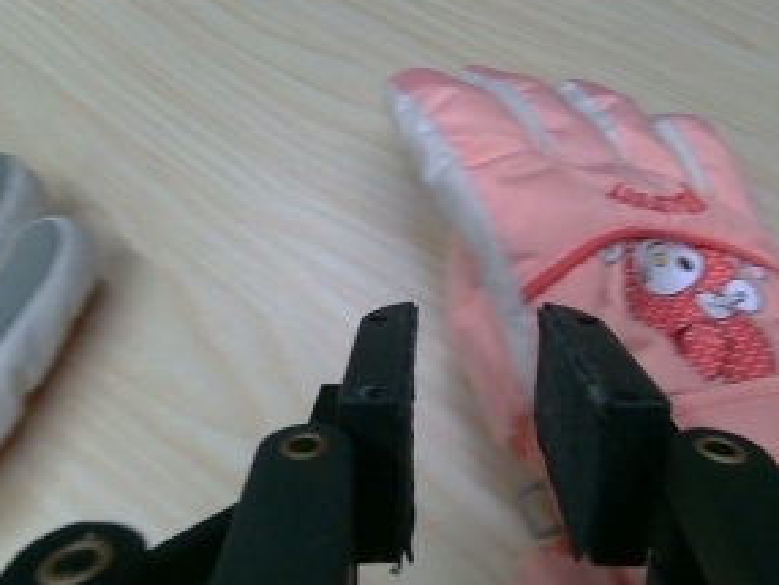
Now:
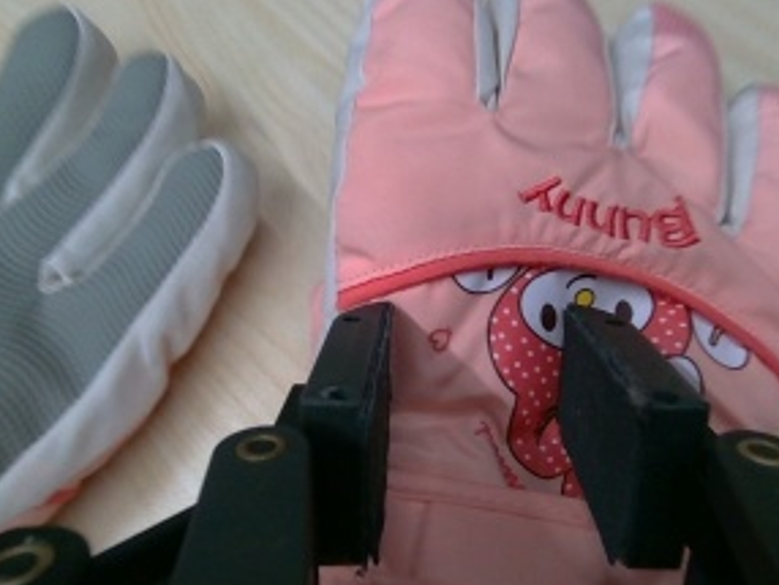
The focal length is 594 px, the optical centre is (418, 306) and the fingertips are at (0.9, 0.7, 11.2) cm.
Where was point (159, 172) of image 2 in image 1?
[5, 244]
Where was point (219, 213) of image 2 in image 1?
[61, 270]
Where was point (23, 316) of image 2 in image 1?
out of view
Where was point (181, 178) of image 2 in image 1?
[26, 247]
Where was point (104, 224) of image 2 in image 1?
out of view
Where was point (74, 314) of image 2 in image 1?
out of view
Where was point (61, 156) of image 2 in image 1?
out of view
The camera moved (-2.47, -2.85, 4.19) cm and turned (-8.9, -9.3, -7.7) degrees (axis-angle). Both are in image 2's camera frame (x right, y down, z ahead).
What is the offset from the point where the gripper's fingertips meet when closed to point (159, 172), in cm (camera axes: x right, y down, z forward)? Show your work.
Match in image 1: (5, 244)
Lens distortion: small
Corrected for the turn = (5, 244) rotated by (8.9, 9.3, 7.7) degrees = (140, 112)
Shift in y = 112 - 172 = -60 px
Pixels from centre = 112 - 306 = -194 px
Depth = (focal length · move down - pixels from centre · move ahead) / shift = (594 · (-2.85) - (-194) · 4.19) / (-60) = (-1692.9 - (-812.86)) / (-60) = -880.04 / (-60) = 14.7 cm
Right of the camera = (x - centre x) · depth / focal length = (159 - 418) · 14.7 / 594 = -6.4 cm
Down from the camera = (y - centre y) · depth / focal length = (172 - 306) · 14.7 / 594 = -3.3 cm
From the fingertips = (right, down, depth) - fingertips = (-6.4, -3.3, 14.7) - (0.9, 0.7, 11.2) = (-7.3, -4.0, 3.5) cm
If I closed now, would that point be between the fingertips? no
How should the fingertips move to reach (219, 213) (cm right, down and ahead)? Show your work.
Match in image 1: (61, 270)
Lens distortion: small
Corrected for the turn = (61, 270) rotated by (8.9, 9.3, 7.7) degrees = (187, 143)
Shift in y = 143 - 213 = -70 px
Pixels from centre = 143 - 306 = -163 px
Depth = (focal length · move down - pixels from centre · move ahead) / shift = (594 · (-2.85) - (-163) · 4.19) / (-70) = (-1692.9 - (-682.97)) / (-70) = -1009.93 / (-70) = 14.4 cm
Right of the camera = (x - centre x) · depth / focal length = (219 - 418) · 14.4 / 594 = -4.8 cm
Down from the camera = (y - centre y) · depth / focal length = (213 - 306) · 14.4 / 594 = -2.3 cm
From the fingertips = (right, down, depth) - fingertips = (-4.8, -2.3, 14.4) - (0.9, 0.7, 11.2) = (-5.7, -3.0, 3.2) cm
If I closed now, would that point be between the fingertips? no
